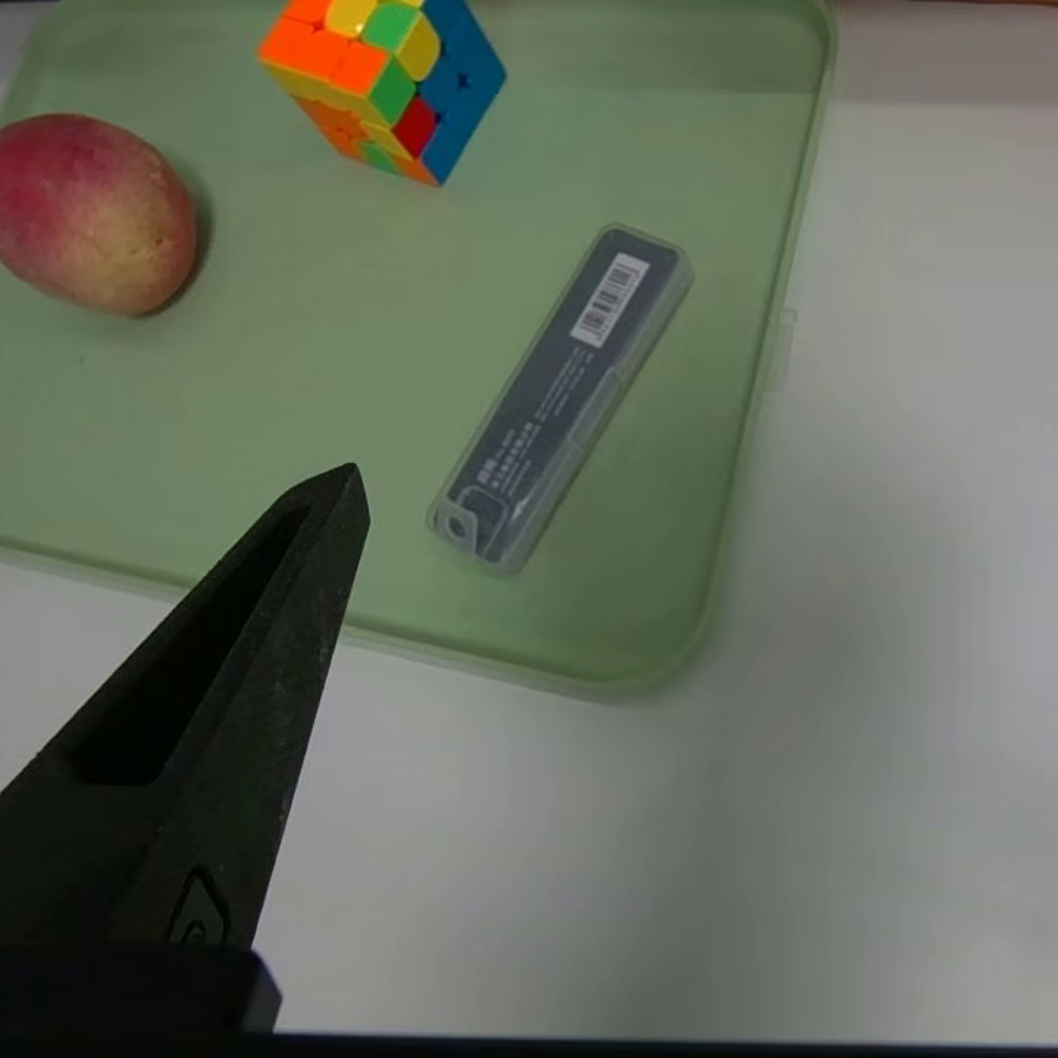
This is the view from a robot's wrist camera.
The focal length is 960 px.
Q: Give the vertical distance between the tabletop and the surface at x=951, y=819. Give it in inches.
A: around 0.0 in
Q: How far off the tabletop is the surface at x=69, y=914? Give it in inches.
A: around 9.4 in
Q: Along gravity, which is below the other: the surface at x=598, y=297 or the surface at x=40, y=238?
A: the surface at x=598, y=297
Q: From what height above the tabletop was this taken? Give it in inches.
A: around 11.6 in
